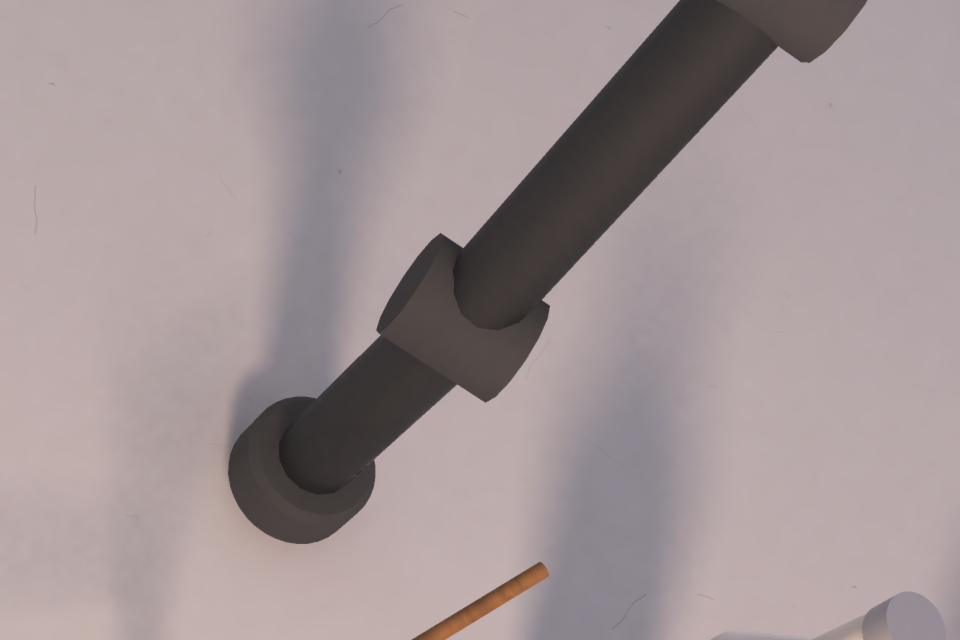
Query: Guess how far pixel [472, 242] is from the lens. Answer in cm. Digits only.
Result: 99.7
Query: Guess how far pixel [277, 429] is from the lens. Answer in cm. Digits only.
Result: 115.2
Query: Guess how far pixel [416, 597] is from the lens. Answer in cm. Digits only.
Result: 118.9
